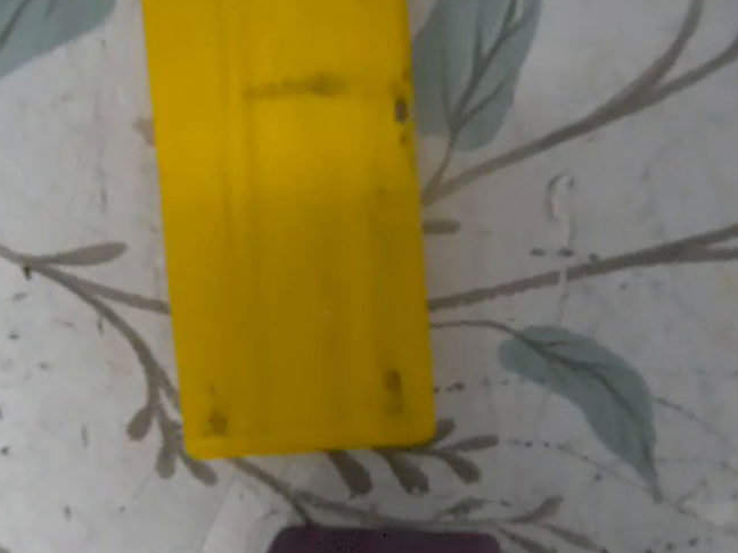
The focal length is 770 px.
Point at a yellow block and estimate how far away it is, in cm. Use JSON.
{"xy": [276, 9], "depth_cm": 8.4}
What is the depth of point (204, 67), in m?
0.09
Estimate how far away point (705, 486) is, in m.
0.10
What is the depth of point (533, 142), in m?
0.10
